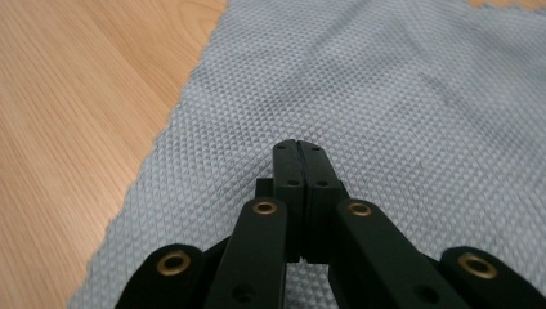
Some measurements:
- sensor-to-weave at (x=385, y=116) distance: 13 cm
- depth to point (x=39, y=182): 12 cm
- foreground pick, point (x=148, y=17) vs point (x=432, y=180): point (x=432, y=180)
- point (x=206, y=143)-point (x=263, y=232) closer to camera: point (x=263, y=232)
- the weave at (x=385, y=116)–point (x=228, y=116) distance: 7 cm
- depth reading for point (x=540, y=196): 12 cm
